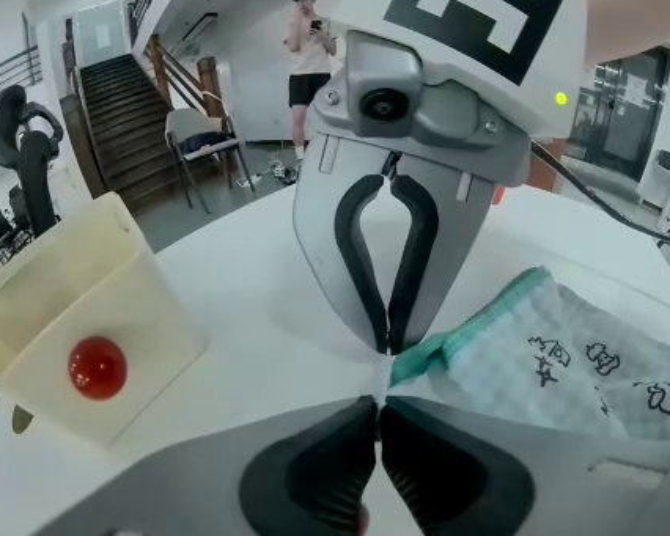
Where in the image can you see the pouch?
(573, 357)

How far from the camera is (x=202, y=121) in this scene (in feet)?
5.419

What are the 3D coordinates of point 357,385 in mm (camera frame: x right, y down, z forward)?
(12, 67, 124)

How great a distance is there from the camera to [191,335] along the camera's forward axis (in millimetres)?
142

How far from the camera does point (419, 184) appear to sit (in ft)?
0.368

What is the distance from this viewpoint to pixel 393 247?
0.228 meters

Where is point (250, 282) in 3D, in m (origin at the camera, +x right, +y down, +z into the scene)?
(-0.076, 0.012, 0.211)

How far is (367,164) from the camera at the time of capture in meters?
0.114

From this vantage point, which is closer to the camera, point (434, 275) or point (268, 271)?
point (434, 275)

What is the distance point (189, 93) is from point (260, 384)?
370.5 centimetres

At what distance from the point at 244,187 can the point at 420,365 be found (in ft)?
7.526

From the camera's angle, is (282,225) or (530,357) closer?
(530,357)

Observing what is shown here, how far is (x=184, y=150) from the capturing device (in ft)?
4.822

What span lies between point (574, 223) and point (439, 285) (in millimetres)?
315

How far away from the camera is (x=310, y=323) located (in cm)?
16.6

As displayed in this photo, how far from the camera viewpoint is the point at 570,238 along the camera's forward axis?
20.9cm

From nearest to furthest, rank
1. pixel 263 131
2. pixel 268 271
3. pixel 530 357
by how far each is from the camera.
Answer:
pixel 530 357
pixel 268 271
pixel 263 131

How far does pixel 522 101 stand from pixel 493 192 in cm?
4.8
